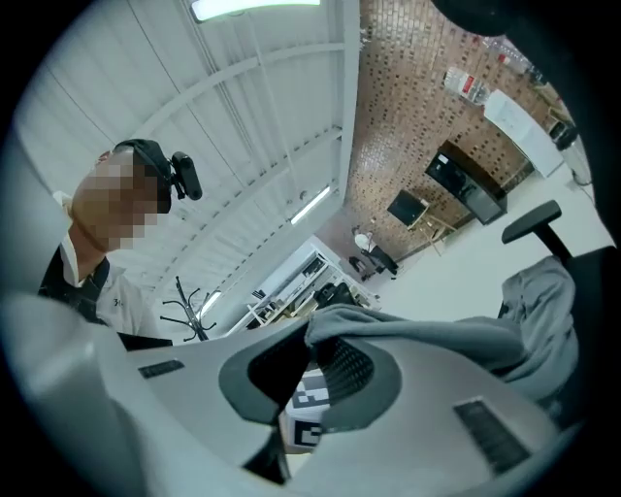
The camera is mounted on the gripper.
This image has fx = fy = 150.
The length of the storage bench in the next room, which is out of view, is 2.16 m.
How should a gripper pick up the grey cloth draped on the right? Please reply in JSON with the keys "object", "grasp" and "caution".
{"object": "grey cloth", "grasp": "pinch a raised fold and lift slowly", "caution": "keep the fabric from snagging on the nearby armrest"}
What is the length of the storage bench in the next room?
The storage bench in the next room is 2.16 m long.
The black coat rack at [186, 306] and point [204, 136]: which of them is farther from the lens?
point [204, 136]
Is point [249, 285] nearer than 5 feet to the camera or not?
no
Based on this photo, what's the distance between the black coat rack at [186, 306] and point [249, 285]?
~10 feet
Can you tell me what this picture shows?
A tilted fisheye view of an indoor workspace shows a person with a blurred face wearing a head-mounted device on the left, a grey cloth in the foreground, a coat rack, and a brick wall behind some furniture.
